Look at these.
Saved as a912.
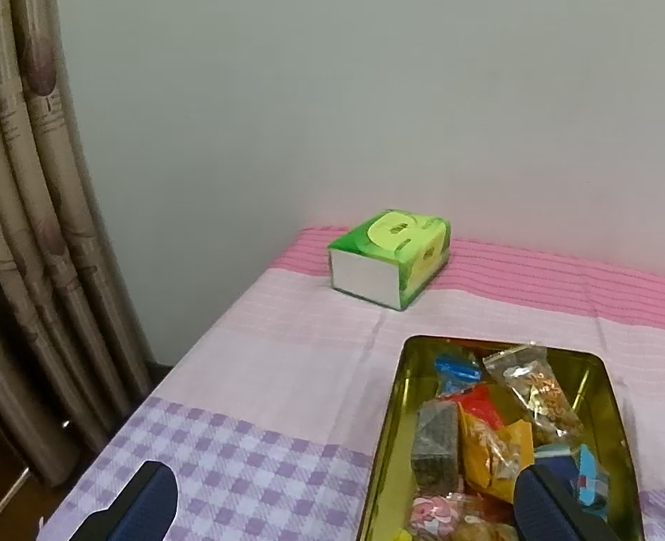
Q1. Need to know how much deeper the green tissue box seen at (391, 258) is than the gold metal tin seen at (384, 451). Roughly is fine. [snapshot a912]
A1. 0.19 metres

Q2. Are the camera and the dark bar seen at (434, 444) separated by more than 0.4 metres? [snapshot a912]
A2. no

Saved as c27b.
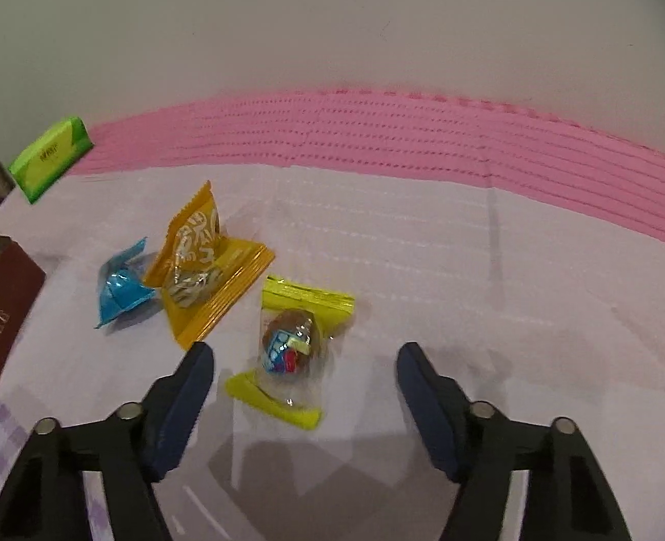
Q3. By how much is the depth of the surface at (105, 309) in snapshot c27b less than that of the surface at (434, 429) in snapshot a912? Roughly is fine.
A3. 0.13 metres

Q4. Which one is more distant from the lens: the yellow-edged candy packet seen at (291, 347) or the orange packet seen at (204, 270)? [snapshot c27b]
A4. the orange packet

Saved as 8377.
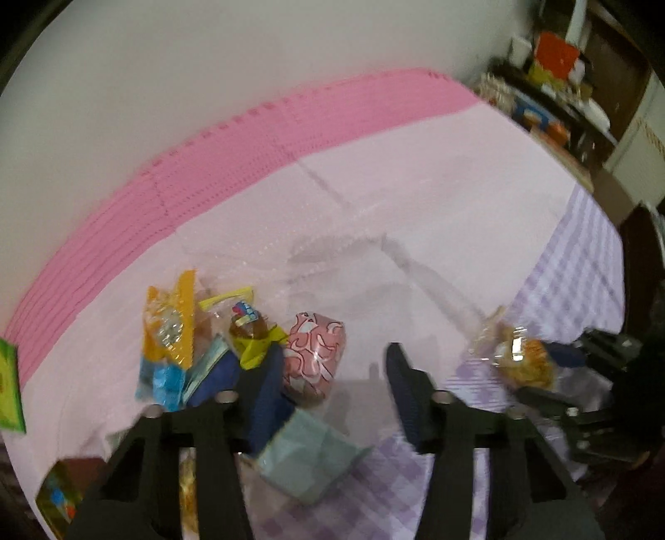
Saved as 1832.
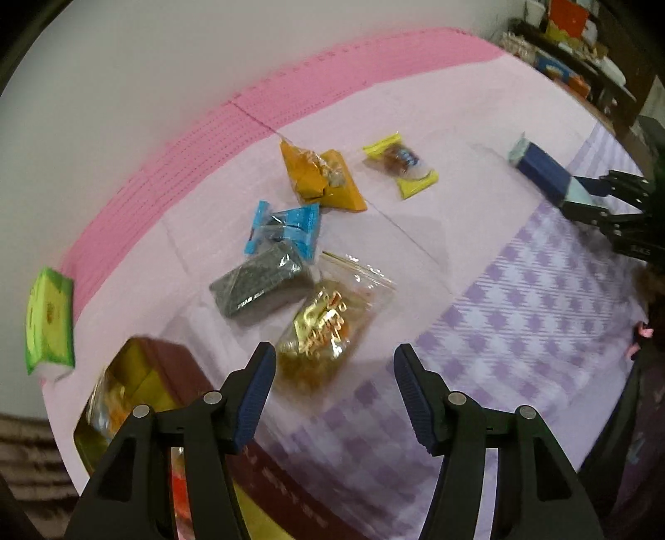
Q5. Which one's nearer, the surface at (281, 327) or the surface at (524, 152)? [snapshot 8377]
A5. the surface at (281, 327)

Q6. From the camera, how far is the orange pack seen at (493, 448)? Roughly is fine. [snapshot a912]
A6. 0.25 metres

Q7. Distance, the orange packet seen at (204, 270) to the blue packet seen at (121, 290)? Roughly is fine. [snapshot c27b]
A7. 0.05 metres

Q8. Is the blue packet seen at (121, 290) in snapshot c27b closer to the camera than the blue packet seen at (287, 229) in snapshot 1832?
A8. yes

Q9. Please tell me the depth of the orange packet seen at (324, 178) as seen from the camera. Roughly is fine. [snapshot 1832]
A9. 0.19 metres

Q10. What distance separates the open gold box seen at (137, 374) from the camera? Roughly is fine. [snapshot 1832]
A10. 0.14 metres

